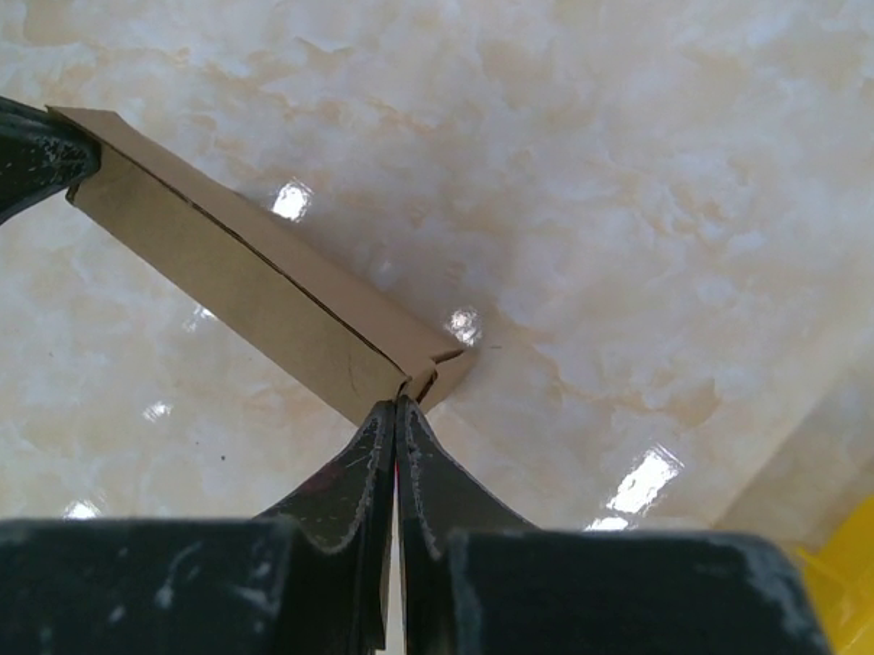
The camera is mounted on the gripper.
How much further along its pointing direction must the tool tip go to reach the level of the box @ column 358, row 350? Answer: That'd be 1.6 cm.
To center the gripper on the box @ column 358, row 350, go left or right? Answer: Left, that's it.
